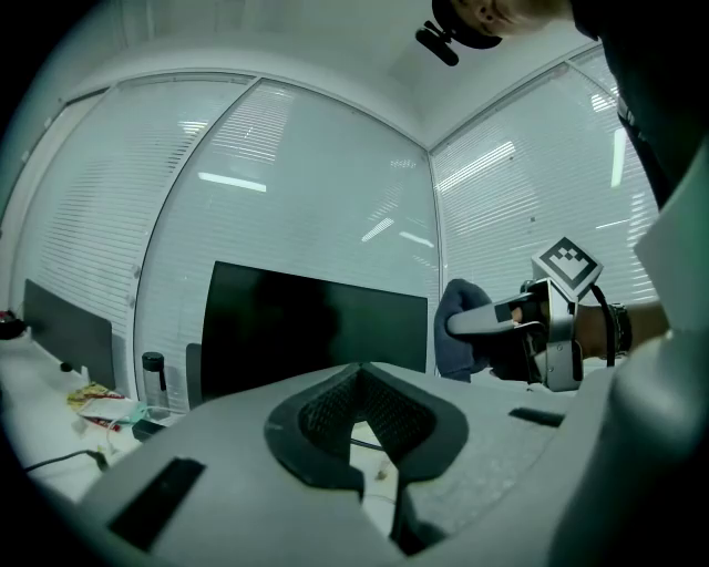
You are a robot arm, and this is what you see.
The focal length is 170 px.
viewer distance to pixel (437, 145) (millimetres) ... 989
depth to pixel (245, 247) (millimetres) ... 478
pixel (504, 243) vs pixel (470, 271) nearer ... pixel (504, 243)
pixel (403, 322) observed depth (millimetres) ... 496
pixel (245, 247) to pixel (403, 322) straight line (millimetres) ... 560
